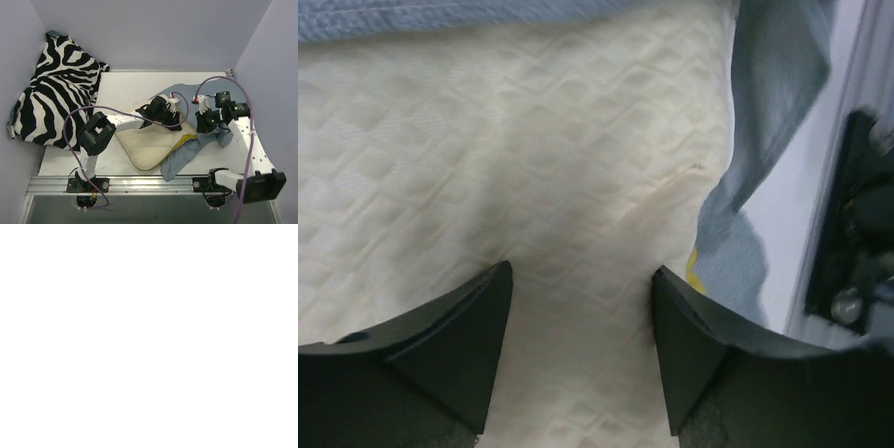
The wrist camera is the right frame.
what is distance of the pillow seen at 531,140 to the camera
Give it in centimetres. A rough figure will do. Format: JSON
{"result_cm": 14}

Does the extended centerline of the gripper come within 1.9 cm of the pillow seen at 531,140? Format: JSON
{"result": false}

